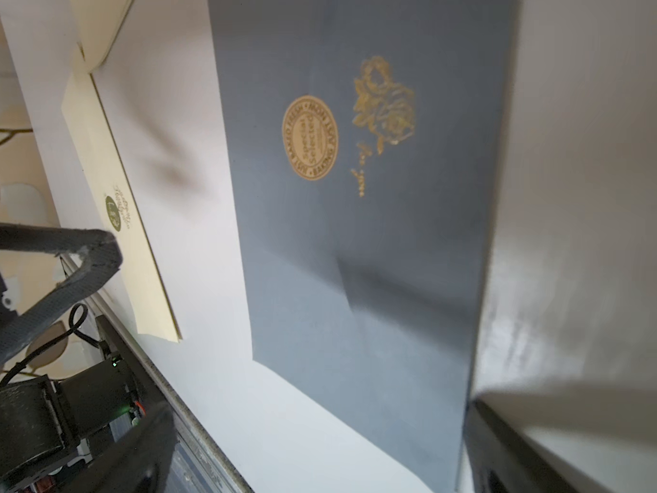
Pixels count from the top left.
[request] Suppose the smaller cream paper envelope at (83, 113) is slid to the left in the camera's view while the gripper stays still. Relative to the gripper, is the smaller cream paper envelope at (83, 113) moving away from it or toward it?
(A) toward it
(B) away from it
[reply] B
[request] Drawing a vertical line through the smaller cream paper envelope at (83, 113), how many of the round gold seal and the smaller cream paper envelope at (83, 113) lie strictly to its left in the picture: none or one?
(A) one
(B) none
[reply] B
